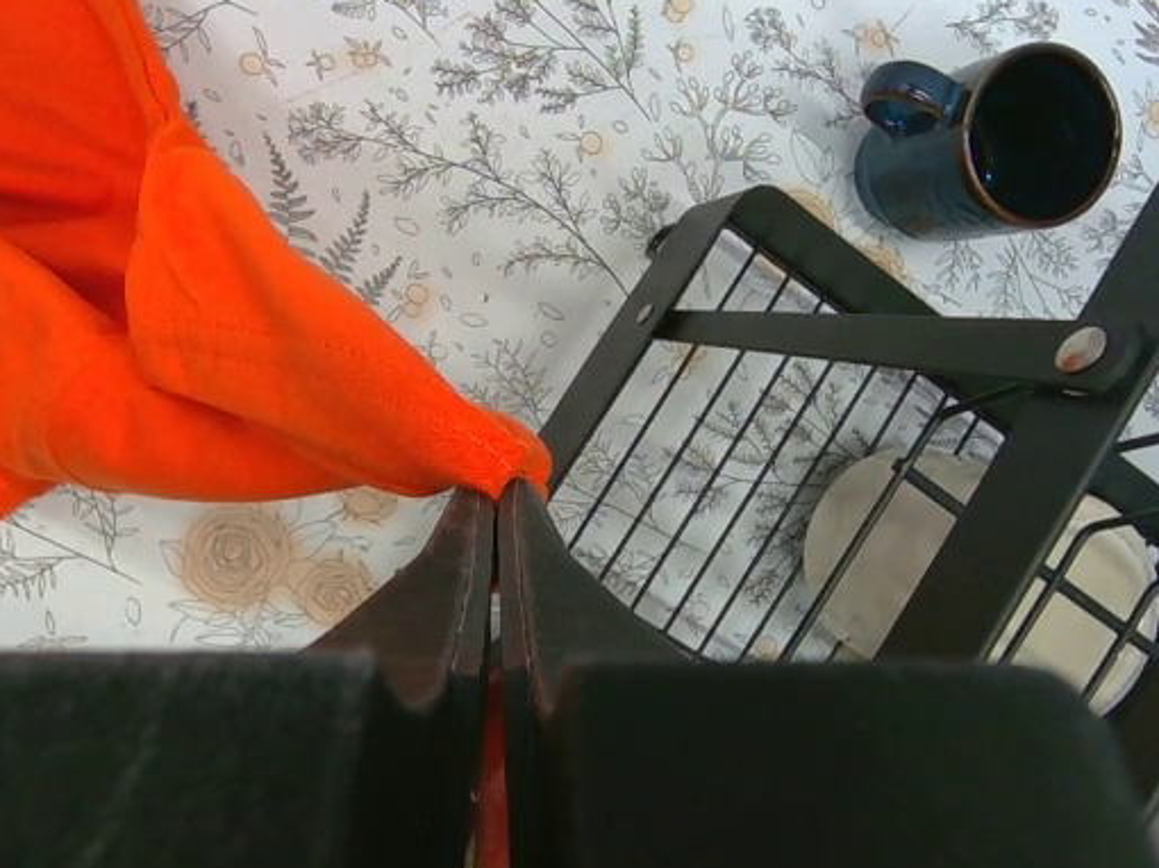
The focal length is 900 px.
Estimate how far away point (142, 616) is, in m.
0.344
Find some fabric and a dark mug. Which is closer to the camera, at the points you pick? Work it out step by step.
Fabric: at (39, 294), depth: about 27.8 cm
Dark mug: at (998, 146), depth: about 35.6 cm
Depths: 27.8 < 35.6
Answer: fabric
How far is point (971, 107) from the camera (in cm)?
30.2
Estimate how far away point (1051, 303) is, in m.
0.404
